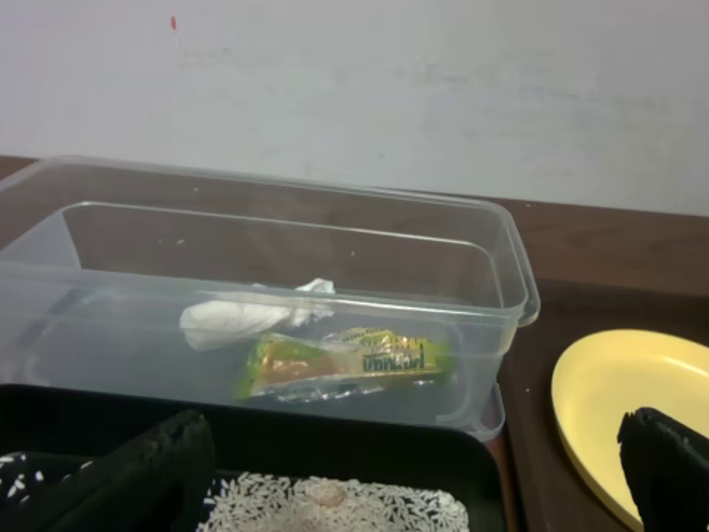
nearest to tool tip (the black tray near (14, 420) vs the plate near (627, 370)) = The black tray.
depth of the white tissue = 25.0 cm.
the white tissue left/right of gripper = Left.
